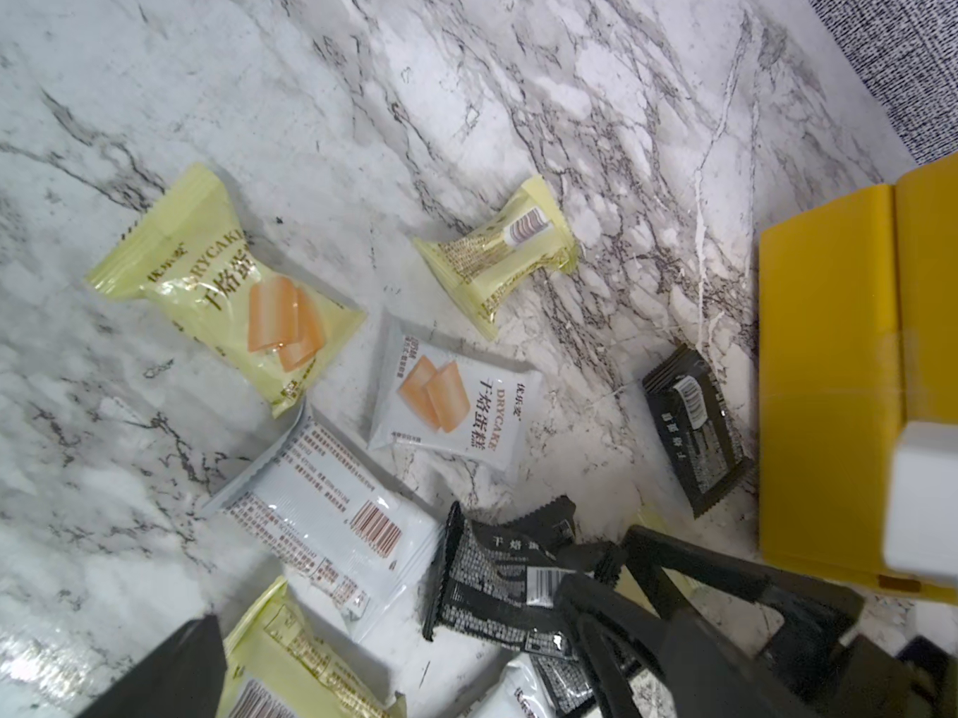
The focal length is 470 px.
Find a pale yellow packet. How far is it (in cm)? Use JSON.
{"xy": [185, 264], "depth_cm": 15.5}
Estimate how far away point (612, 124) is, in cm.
28.5
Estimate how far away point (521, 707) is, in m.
0.205
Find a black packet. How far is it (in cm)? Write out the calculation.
Position in the image: (698, 431)
Endpoints: (662, 443), (728, 414)
Size in the image = sqrt((728 - 662)^2 + (443 - 414)^2) = 72 px
Physical size: about 3.8 cm
Distance from the camera = focal length * physical size / size in the image = 470 * 3.8 / 72 = 24.8 cm
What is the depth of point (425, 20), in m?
0.238
